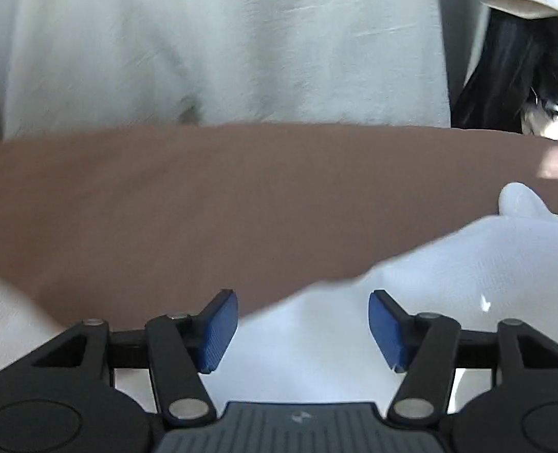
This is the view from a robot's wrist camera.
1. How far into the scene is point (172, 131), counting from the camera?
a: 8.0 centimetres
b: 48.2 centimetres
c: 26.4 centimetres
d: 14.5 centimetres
b
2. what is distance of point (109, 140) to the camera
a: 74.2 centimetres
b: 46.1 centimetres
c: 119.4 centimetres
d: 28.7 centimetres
b
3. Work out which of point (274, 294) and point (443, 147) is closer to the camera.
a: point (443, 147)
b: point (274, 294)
b
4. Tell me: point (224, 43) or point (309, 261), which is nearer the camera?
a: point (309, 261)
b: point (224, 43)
a
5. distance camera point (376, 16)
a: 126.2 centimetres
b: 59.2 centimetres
b
